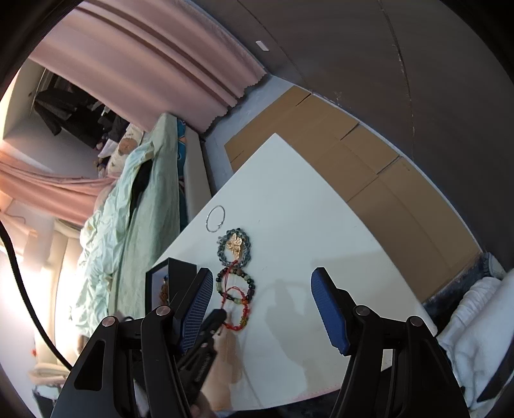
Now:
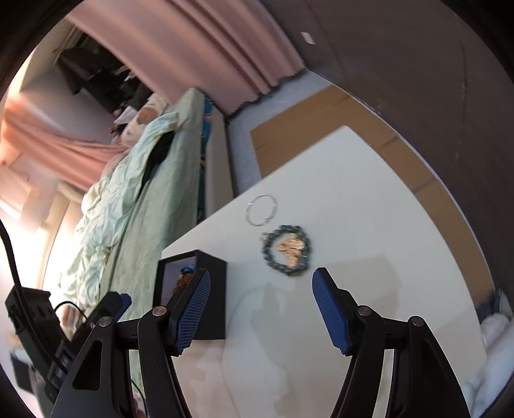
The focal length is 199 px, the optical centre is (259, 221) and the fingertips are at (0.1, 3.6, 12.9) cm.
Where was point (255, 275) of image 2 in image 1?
[215, 271]
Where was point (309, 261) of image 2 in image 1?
[250, 253]
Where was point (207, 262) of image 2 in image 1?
[177, 267]
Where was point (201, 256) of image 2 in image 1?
[172, 262]
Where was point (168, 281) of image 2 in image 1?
[155, 288]
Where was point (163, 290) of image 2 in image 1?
[152, 297]
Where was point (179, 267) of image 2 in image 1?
[162, 275]
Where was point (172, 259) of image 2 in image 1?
[154, 269]
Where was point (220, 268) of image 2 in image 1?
[192, 271]
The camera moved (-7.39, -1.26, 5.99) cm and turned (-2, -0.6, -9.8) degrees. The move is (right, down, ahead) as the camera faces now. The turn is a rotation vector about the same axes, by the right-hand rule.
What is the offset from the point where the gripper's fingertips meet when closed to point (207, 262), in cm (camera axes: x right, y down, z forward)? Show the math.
Match in image 1: (177, 267)
Lens distortion: too large to triangulate
Depth by eye ≈ 24.9 cm
Right of the camera ≈ -6.9 cm
Down from the camera ≈ 5.3 cm
From the fingertips = (right, down, depth) - fingertips = (-6.9, 5.3, 24.9) - (0.1, 3.6, 12.9) = (-7.0, 1.7, 12.0) cm
Between the fingers? no
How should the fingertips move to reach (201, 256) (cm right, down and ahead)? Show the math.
Match in image 1: (172, 262)
Lens distortion: too large to triangulate
Depth by eye ≈ 24.2 cm
Right of the camera ≈ -7.4 cm
Down from the camera ≈ 4.4 cm
From the fingertips = (right, down, depth) - fingertips = (-7.4, 4.4, 24.2) - (0.1, 3.6, 12.9) = (-7.5, 0.8, 11.3) cm
Between the fingers? no
